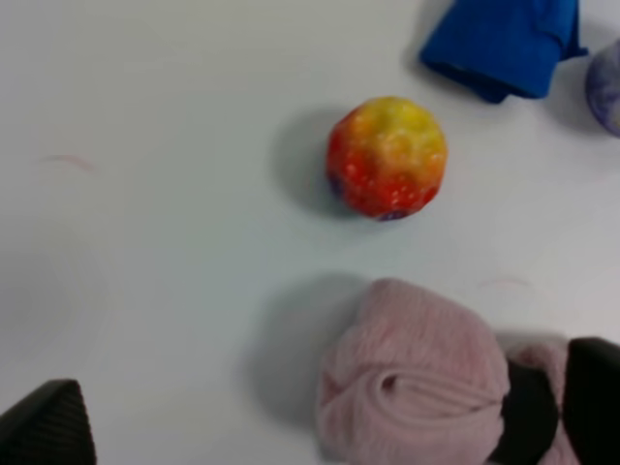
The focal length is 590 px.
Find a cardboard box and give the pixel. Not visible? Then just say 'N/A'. N/A
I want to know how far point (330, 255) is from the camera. 371 millimetres
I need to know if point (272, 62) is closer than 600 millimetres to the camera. Yes
